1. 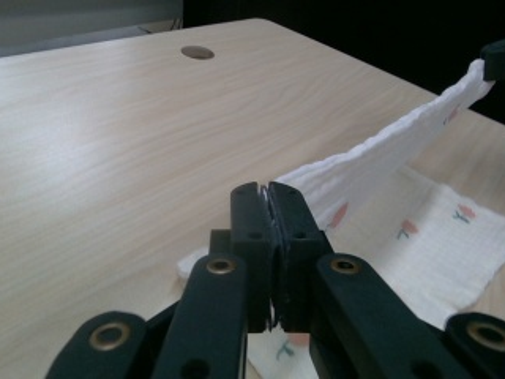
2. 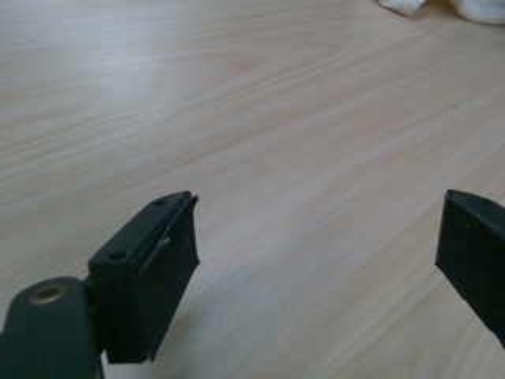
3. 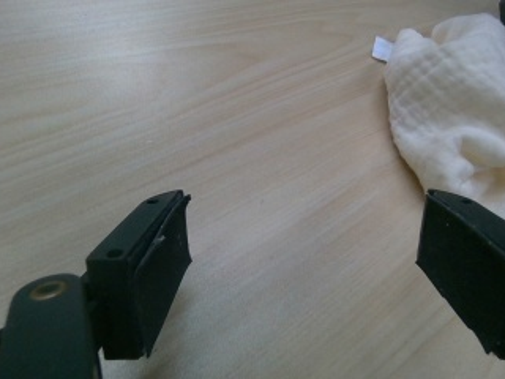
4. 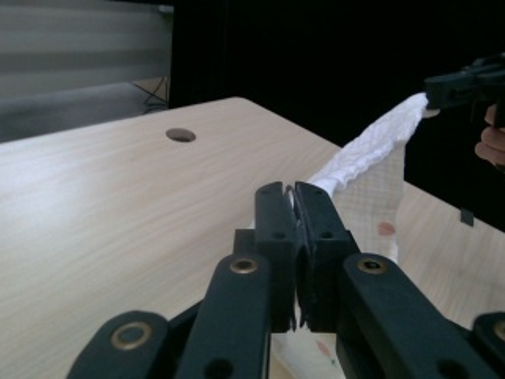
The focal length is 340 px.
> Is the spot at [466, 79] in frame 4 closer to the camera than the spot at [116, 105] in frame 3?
No
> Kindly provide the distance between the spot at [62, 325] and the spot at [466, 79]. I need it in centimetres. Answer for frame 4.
37.6 cm
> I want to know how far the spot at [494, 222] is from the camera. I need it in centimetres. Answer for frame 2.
7.4 cm
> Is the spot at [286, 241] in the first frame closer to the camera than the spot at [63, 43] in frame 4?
Yes
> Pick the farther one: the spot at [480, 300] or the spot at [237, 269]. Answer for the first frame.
The spot at [480, 300]
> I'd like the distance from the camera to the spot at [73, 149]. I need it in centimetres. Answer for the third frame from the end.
16.0 cm
